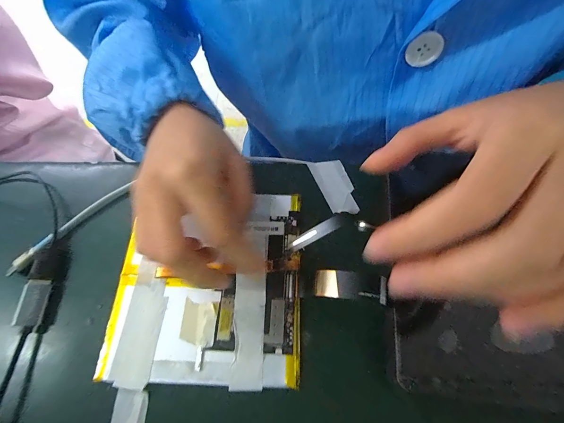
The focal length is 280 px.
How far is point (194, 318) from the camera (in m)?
0.191
